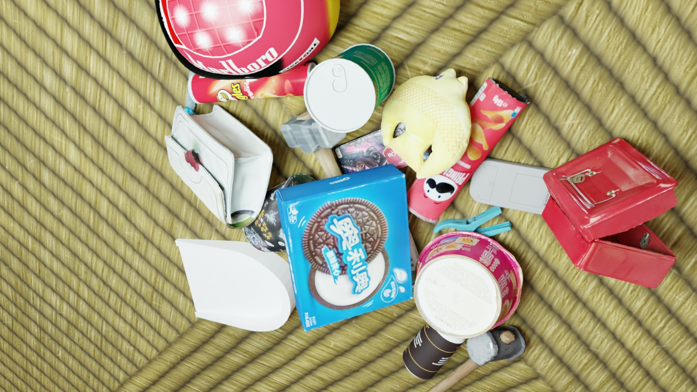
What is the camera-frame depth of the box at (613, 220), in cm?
69.6
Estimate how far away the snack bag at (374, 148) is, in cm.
82.7
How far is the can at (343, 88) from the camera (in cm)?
72.7
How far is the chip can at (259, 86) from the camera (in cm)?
81.9
